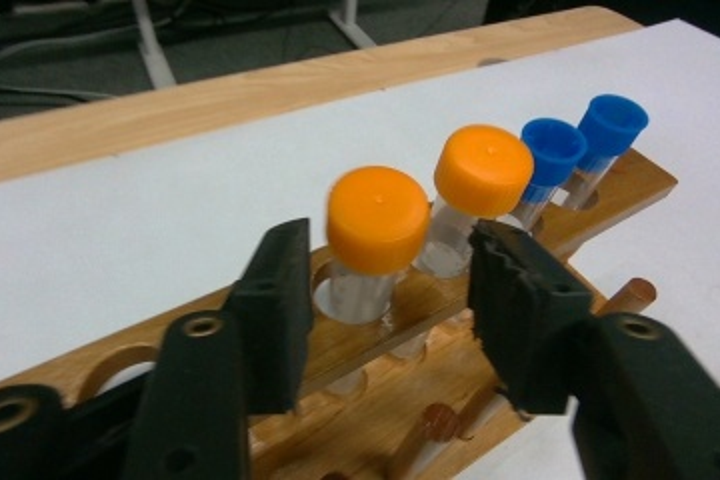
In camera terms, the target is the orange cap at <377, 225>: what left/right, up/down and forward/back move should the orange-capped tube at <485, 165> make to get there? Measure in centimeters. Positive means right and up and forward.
(-2.1, -1.2, -0.3)
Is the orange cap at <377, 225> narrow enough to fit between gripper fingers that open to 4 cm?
Yep.
